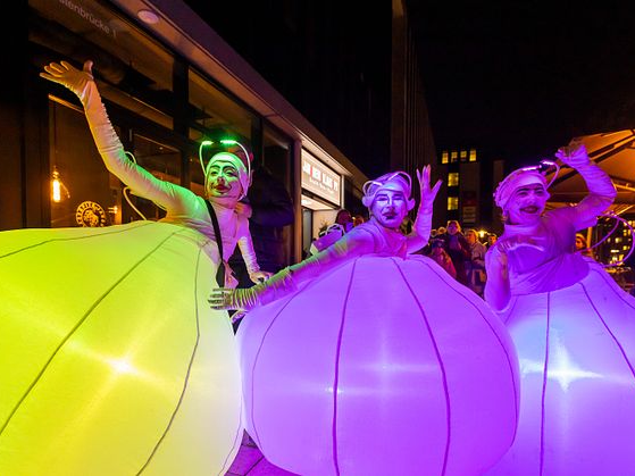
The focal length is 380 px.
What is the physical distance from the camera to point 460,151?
60.9 metres

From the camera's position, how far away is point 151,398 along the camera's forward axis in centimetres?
132

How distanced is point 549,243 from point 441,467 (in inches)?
55.6

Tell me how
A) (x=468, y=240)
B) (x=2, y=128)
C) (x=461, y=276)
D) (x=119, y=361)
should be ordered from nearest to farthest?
(x=119, y=361), (x=2, y=128), (x=461, y=276), (x=468, y=240)

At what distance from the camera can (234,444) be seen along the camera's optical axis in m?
1.65

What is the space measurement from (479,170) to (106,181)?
55.3 metres

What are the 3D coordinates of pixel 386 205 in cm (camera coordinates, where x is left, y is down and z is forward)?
(-38, -18, 202)

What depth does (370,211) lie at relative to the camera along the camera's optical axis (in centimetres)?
209

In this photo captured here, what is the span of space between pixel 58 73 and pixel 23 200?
256 cm

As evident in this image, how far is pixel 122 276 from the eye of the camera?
147cm

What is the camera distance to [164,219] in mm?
2147

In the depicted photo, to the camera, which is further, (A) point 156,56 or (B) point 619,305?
(A) point 156,56

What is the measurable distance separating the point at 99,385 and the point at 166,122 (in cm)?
550

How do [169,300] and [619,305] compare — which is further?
[619,305]

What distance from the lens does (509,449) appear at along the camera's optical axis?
1752 mm

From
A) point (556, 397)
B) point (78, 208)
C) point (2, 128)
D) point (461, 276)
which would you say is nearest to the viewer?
point (556, 397)

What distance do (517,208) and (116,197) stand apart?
16.5 ft

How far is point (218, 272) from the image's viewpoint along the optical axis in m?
2.25

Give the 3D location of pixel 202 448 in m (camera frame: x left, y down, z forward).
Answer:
(0.44, 0.81, 1.46)

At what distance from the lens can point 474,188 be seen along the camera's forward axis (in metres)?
52.4

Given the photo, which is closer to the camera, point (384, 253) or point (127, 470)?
point (127, 470)

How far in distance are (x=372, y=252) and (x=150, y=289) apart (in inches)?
41.2

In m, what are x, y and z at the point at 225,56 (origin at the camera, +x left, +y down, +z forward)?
(1.52, -3.02, 6.27)
